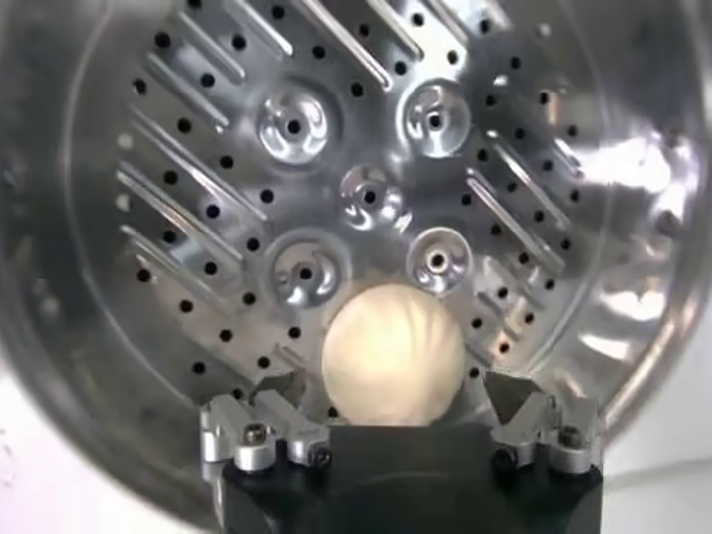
- Tell me the distance from the viewpoint to the point at [428, 231].
A. 25.3 cm
B. 50.4 cm
C. 6.4 cm
D. 12.7 cm
- A
- please estimate depth for the point at [519, 183]
A. 53.9 cm
B. 26.8 cm
C. 108.3 cm
D. 13.3 cm
- B
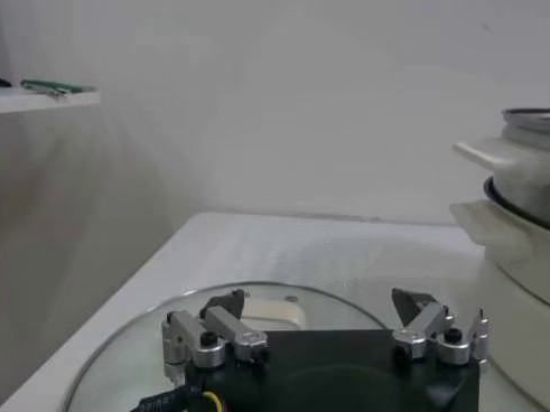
- Tell me the distance from the viewpoint to the cover located at [152, 335].
A. 62.5 cm
B. 22.1 cm
C. 37.1 cm
D. 105.2 cm
- C
- please estimate depth for the point at [3, 193]
A. 75.4 cm
B. 50.0 cm
C. 33.1 cm
- A
